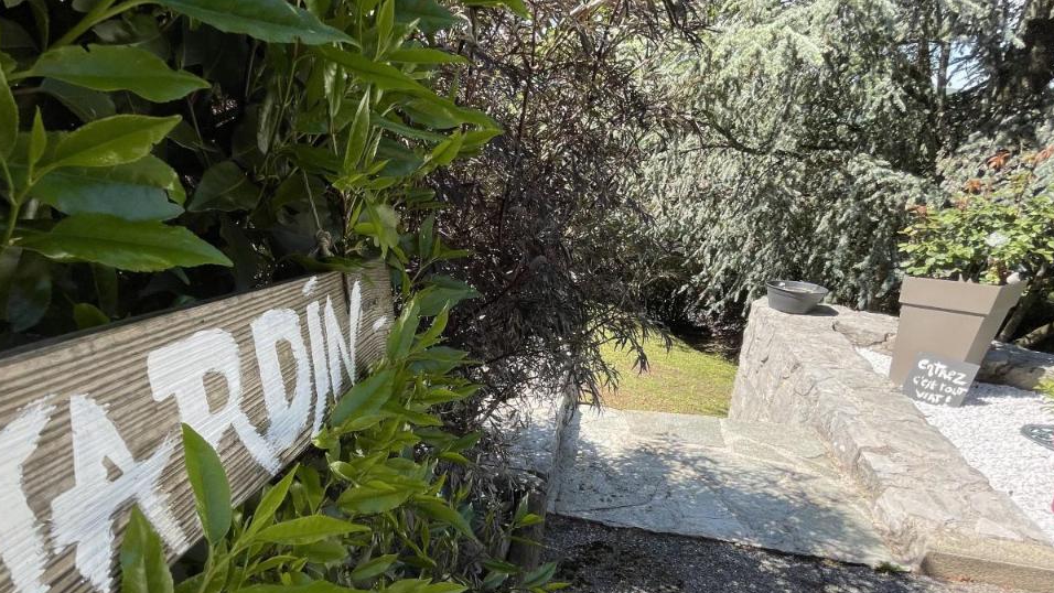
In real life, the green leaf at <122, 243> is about 3.9 in long.
